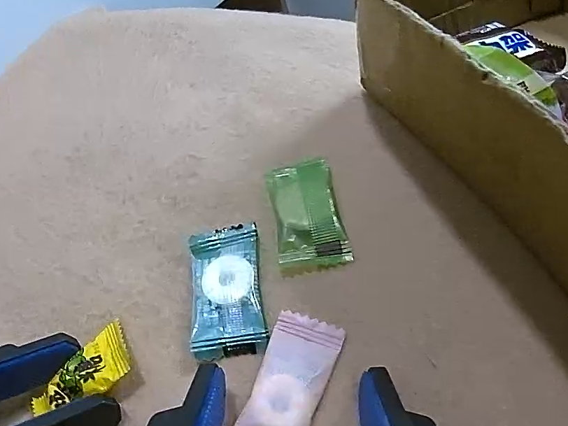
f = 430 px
Input: Viewed in portrait after a clockwise quarter-turn, does the cloth @ (74, 175) lie toward the bottom or top? Return JSON.
Output: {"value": "top"}
Input: If a person looks straight into the lens, is the yellow candy @ (106, 357) on their left side relative to the teal candy @ (227, 291)? Return JSON.
Output: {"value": "no"}
Input: Suppose the camera were aimed squarely at the pink candy @ (285, 397). Which way, left or right, should it pan to center the yellow candy @ (106, 357)? Return JSON.
Output: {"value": "left"}
